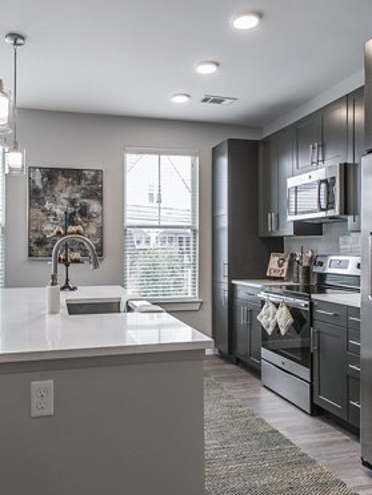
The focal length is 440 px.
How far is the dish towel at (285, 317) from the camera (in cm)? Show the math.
Edges: (279, 304), (289, 330)
True size ~ 23.3 cm
Size in pixels = sqrt((289 - 279)**2 + (330 - 304)**2) = 28 px
Distance = focal length * true size / size in pixels = 440 * 23.3 / 28 = 366.1 cm
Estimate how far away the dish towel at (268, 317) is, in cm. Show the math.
Edges: (268, 300), (268, 334)
True size ~ 30.1 cm
Size in pixels = 334 - 300 = 34 px
Distance = focal length * true size / size in pixels = 440 * 30.1 / 34 = 389.5 cm
